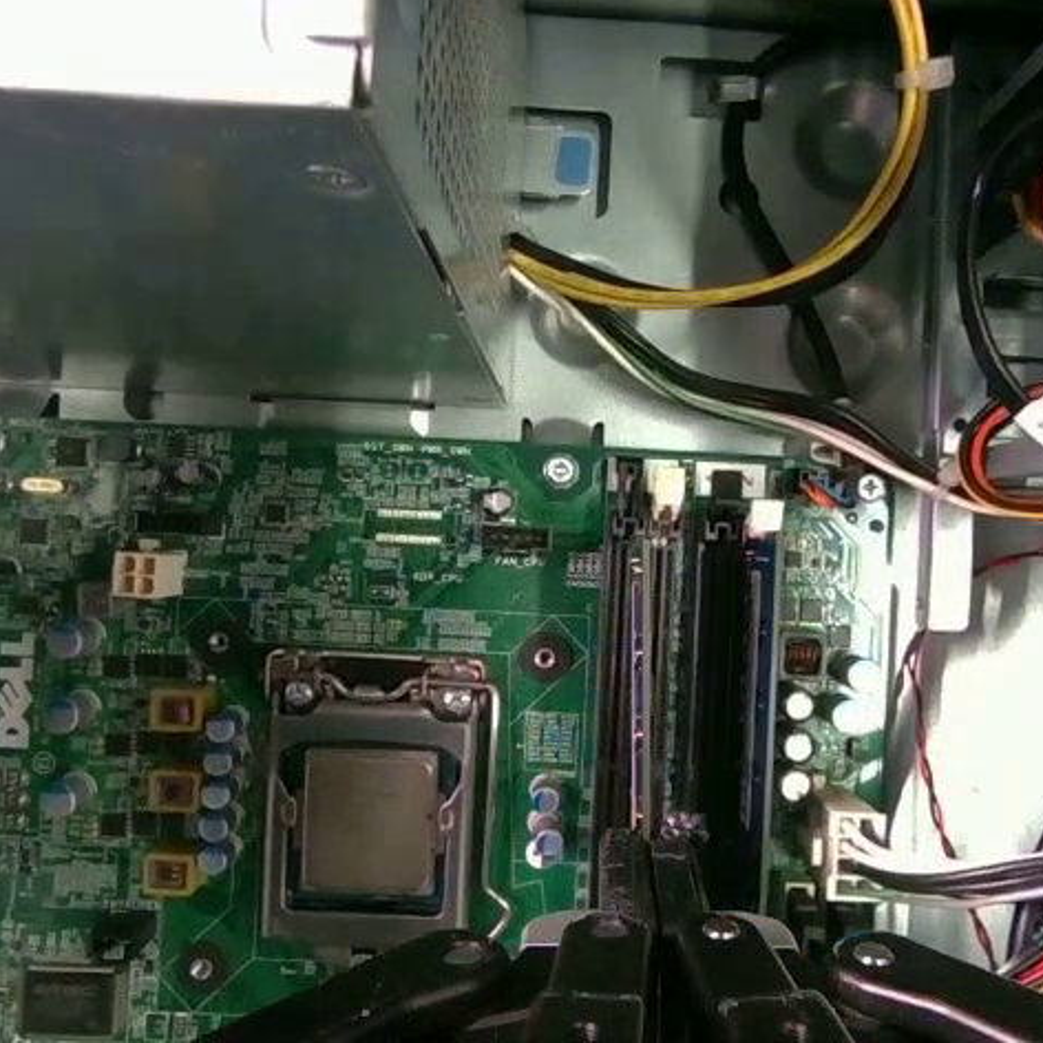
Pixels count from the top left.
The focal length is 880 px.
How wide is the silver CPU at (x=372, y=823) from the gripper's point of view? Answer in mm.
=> 30 mm
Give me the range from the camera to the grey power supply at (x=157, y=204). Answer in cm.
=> 8.3 cm
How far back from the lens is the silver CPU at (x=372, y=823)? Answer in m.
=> 0.195 m
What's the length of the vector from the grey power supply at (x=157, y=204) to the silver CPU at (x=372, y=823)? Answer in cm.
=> 14.9 cm
